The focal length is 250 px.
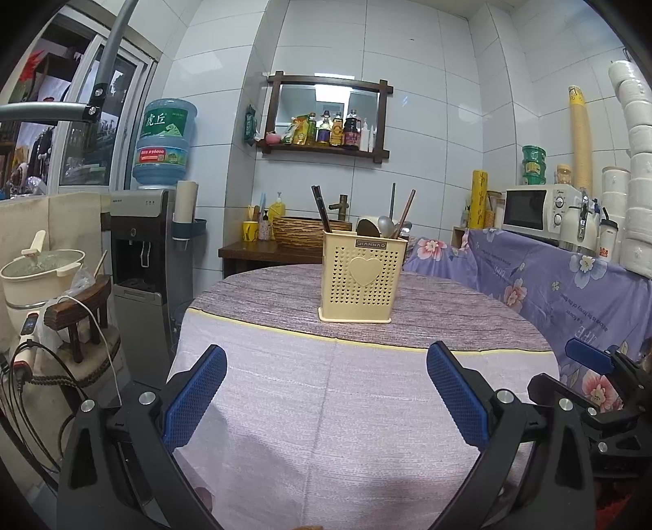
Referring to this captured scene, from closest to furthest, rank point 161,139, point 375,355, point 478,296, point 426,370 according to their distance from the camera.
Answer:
point 426,370 → point 375,355 → point 478,296 → point 161,139

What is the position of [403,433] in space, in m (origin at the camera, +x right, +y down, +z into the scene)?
(0.073, 0.153, 0.195)

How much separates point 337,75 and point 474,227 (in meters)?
1.26

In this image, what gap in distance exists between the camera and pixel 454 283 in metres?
0.76

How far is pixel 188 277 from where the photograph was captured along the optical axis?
1067 mm

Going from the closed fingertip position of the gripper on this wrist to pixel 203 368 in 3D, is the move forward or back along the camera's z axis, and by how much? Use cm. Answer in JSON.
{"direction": "back", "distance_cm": 4.7}

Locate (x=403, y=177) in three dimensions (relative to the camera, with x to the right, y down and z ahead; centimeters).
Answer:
(46.5, -58.0, 139.3)

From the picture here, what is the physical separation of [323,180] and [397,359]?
1.27 meters

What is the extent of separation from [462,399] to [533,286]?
3.141 feet

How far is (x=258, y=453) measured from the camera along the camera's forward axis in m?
0.17

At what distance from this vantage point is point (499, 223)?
1104mm

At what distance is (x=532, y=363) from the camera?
0.29m

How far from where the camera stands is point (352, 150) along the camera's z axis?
1.27m

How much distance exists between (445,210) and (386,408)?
1.50 metres

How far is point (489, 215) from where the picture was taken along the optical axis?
119.8 cm

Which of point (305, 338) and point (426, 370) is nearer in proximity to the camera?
point (426, 370)

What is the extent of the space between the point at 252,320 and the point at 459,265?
957mm

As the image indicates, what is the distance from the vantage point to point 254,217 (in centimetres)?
138.2

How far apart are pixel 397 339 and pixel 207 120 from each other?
121.0 cm

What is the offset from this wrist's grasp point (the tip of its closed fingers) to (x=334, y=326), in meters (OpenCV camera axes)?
(0.013, 0.056, 0.288)

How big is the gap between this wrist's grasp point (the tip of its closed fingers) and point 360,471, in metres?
0.13

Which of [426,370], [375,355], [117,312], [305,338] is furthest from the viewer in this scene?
[117,312]

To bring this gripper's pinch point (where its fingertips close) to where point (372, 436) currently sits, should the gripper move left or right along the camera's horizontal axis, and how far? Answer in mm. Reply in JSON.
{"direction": "right", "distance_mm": 43}

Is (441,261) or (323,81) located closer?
(441,261)

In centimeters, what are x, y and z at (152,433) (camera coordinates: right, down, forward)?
(-4.7, 4.3, 4.5)

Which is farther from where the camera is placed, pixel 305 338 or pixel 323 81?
pixel 323 81

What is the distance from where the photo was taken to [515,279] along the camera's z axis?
2.679 ft
